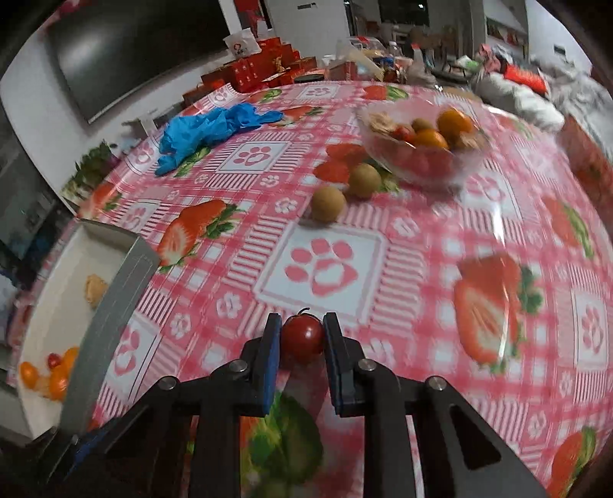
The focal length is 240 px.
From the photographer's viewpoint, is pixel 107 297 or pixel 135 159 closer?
pixel 107 297

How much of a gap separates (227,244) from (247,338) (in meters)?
0.081

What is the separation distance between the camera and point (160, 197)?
0.257 meters

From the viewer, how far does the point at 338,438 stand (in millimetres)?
94

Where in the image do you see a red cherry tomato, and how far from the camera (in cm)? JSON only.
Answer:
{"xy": [303, 338], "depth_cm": 10.6}

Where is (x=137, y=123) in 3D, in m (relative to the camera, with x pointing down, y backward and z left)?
(-1.045, -1.231, 1.232)

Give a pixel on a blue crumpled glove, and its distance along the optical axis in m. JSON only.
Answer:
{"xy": [207, 132], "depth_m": 0.291}

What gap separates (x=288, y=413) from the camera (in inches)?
4.20

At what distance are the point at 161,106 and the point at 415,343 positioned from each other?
2.293 meters

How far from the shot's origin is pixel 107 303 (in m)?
0.136

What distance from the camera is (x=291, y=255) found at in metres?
0.164

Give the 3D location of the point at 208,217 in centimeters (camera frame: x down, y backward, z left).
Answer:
(-4.3, -20.8, 8.6)

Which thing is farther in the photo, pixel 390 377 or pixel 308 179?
pixel 308 179

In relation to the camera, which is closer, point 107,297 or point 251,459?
point 251,459

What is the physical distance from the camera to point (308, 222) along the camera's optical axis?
178 mm

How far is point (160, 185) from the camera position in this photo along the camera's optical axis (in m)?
0.275

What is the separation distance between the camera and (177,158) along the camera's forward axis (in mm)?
279

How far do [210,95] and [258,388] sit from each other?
58.0 centimetres

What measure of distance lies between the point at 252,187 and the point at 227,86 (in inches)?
17.47
